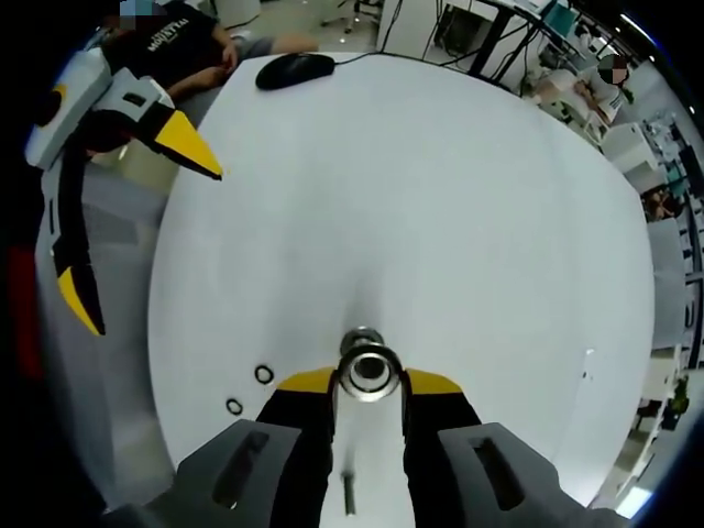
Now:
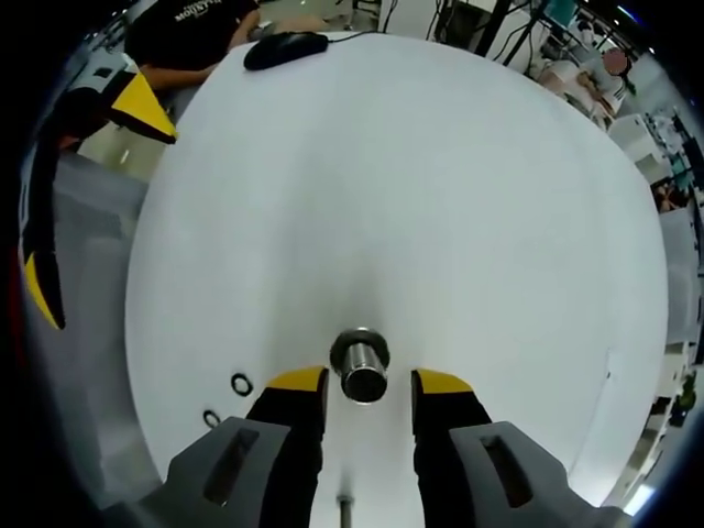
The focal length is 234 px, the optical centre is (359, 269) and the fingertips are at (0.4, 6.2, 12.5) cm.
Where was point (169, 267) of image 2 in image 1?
[192, 274]
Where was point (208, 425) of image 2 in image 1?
[230, 412]
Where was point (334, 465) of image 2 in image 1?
[340, 447]
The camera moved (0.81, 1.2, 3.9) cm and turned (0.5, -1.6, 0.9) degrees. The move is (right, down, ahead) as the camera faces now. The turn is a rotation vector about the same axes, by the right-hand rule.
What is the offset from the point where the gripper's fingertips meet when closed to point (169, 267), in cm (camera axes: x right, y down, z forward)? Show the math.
Match in image 1: (192, 274)
Lens distortion: too large to triangulate
Depth: about 15.4 cm
Right of the camera: about -16.5 cm
Down from the camera: about -0.1 cm
Offset = (right, down, depth) - fingertips = (-16.5, -0.1, 15.4) - (0.4, 6.2, 12.5) = (-16.9, -6.3, 2.9) cm
Between the fingers? no
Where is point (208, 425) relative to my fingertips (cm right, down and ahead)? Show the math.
Match in image 1: (230, 412)
Lens distortion: too large to triangulate
Depth: about 13.5 cm
Right of the camera: about -13.1 cm
Down from the camera: about 13.4 cm
Offset = (right, down, depth) - fingertips = (-13.1, 13.4, 13.5) - (0.4, 6.2, 12.5) = (-13.5, 7.2, 1.0) cm
Between the fingers? no
